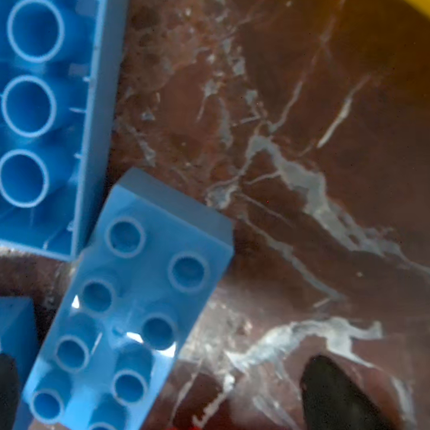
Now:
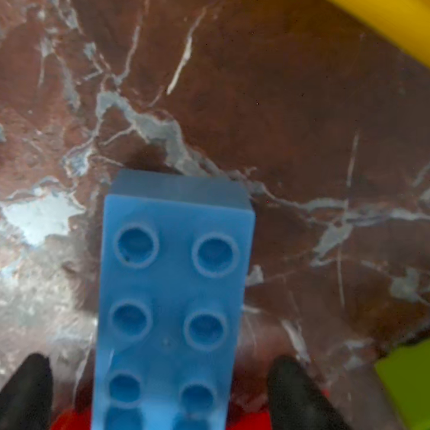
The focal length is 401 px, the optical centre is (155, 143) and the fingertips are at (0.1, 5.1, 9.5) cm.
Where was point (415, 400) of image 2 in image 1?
out of view
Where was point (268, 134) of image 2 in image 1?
[410, 199]
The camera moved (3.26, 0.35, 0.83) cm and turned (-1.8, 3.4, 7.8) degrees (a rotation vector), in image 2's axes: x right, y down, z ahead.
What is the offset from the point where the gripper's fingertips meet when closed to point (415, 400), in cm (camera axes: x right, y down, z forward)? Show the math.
Same point in image 1: out of view, so can't triangulate
Depth by eye ≈ 9.1 cm
Right of the camera ≈ 5.9 cm
Down from the camera ≈ 5.5 cm
Offset = (right, down, depth) − fingertips = (5.9, 5.5, 9.1) − (0.1, 5.1, 9.5) = (5.8, 0.4, -0.4) cm
Would the fingertips close on that exact spot? no
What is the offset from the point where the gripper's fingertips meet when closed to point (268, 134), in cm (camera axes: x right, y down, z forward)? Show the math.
Same point in image 1: (410, 199)
Lens distortion: small
With the camera's turn undone = (410, 199) rotated by (1.8, -3.4, -7.8) degrees = (381, 152)
Parallax in x = 381 − 268 = 113 px
Pixels from centre = 381 − 155 = 226 px
Depth = (focal length × move right − pixels from centre × move ahead) ÷ parallax = (401 × 3.26 − 226 × 0.83) ÷ 113 = (1307.26 − 187.58) ÷ 113 = 1119.68 ÷ 113 = 9.9 cm
Right of the camera = (x − centre x) × depth ÷ focal length = (268 − 155) × 9.9 ÷ 401 = 2.8 cm
Down from the camera = (y − centre y) × depth ÷ focal length = (134 − 143) × 9.9 ÷ 401 = -0.2 cm
Offset = (right, down, depth) − fingertips = (2.8, -0.2, 9.9) − (0.1, 5.1, 9.5) = (2.7, -5.3, 0.4) cm
Would the fingertips close on that exact spot? no
